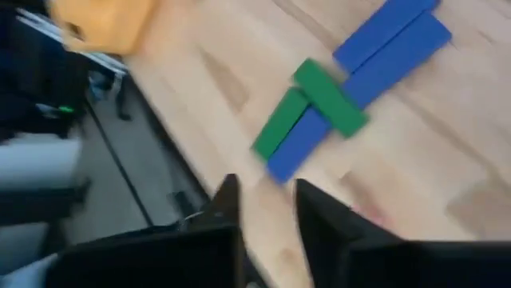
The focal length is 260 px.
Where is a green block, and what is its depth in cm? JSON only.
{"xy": [348, 118], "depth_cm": 20.7}
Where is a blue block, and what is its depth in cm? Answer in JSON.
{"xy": [311, 129], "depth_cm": 22.7}
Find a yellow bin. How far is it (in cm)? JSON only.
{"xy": [100, 24], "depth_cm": 43.3}
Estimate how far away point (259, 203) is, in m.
0.282
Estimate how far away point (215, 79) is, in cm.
31.2
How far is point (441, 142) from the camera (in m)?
0.183
